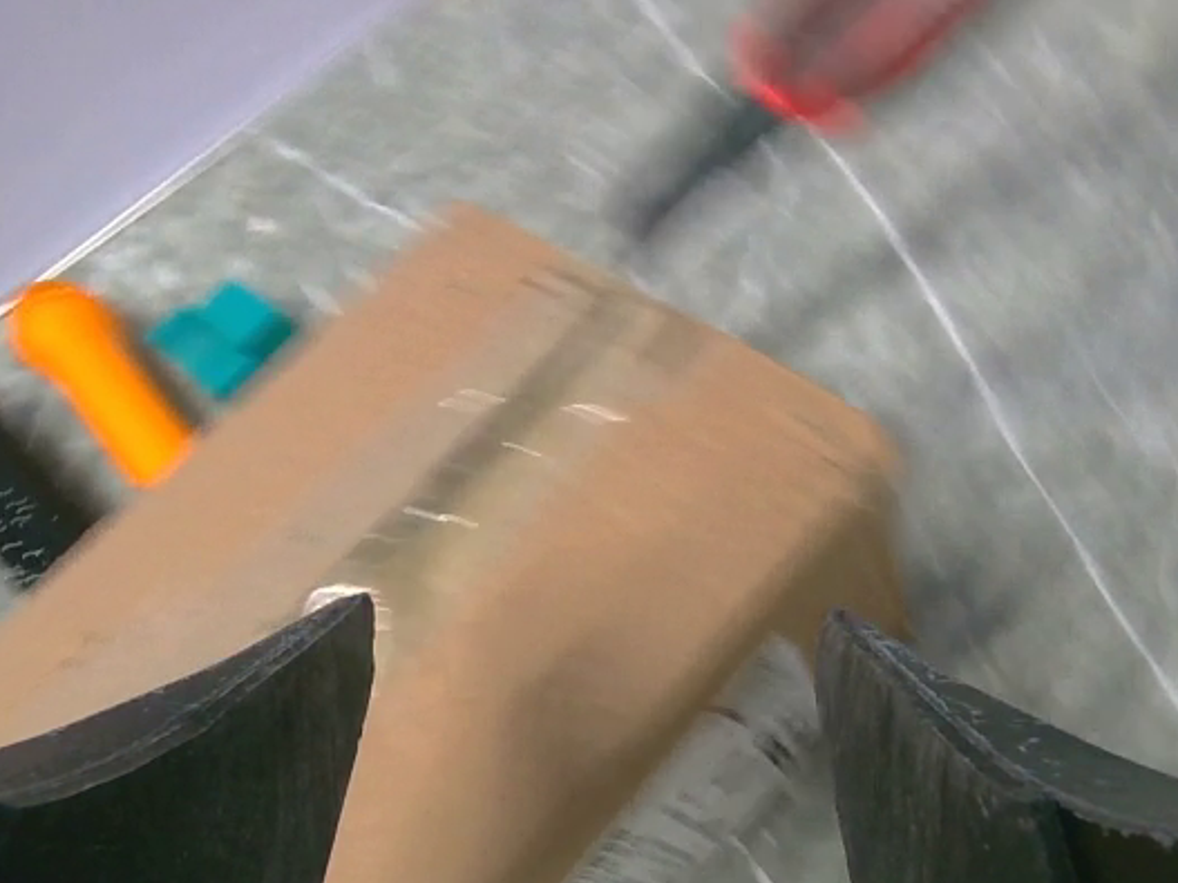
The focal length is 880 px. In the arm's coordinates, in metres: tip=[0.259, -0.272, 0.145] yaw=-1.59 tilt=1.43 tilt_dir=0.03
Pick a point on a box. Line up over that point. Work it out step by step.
Box: at (577, 497)
Spot straight below the gripper: (640, 682)
Gap right in the picture ≈ -0.015 m
Gap up in the picture ≈ 0.045 m
Picture right, in the arm's axes = (cos(yaw), sin(yaw)) = (cos(-1.59), sin(-1.59)) = (-0.019, -1.000)
Picture up, in the arm's axes = (-sin(yaw), cos(yaw)) = (1.000, -0.019)
Move = gap right × picture right + gap up × picture up = -0.015 × (-0.019, -1.000) + 0.045 × (1.000, -0.019) = (0.045, 0.014) m
New position = tip + move = (0.259, -0.272) + (0.045, 0.014) = (0.304, -0.258) m
Distance to move = √(0.045² + 0.014²) = 0.047 m
Lined up already (within 0.02 m)? 0.047 ≥ 0.02, so no
